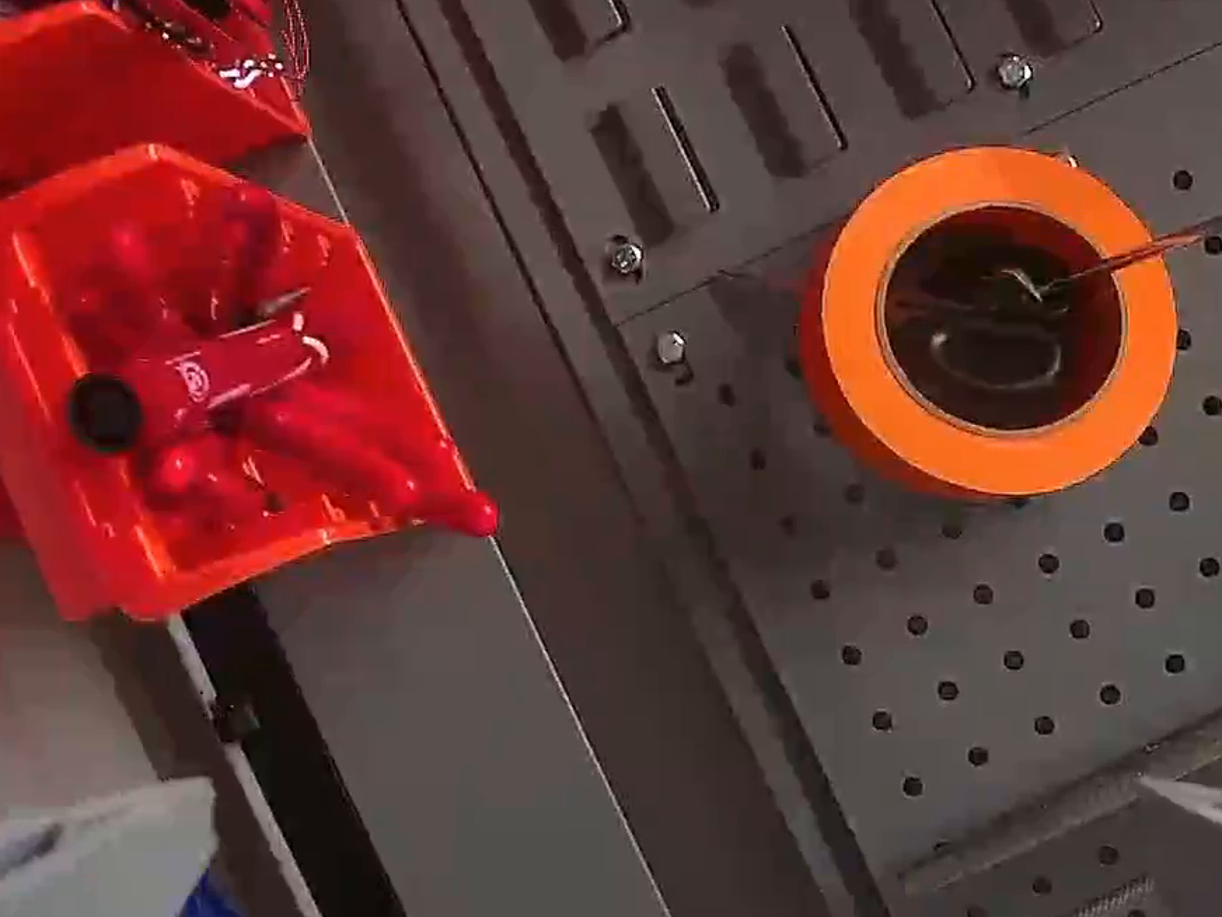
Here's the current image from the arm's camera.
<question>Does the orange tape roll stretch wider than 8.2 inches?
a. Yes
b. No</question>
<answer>b</answer>
